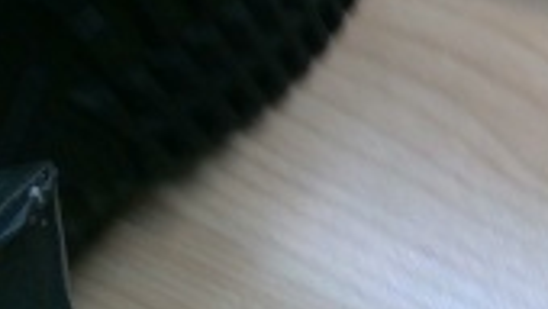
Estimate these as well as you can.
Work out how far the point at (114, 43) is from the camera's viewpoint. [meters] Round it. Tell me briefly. In this image, the depth of the point at (114, 43) is roughly 0.14 m.
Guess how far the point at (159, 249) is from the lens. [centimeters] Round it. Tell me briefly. The camera is separated from the point at (159, 249) by 17 cm.
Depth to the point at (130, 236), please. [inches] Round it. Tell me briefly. From where the picture was taken, the point at (130, 236) is about 7 in away.
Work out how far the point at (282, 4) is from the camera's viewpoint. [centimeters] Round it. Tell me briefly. The point at (282, 4) lies at roughly 17 cm from the camera.
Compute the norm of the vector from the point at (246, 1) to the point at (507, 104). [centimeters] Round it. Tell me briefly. Measured in 3D, the distance from the point at (246, 1) to the point at (507, 104) is 7 cm.
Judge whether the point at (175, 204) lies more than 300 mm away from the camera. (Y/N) N
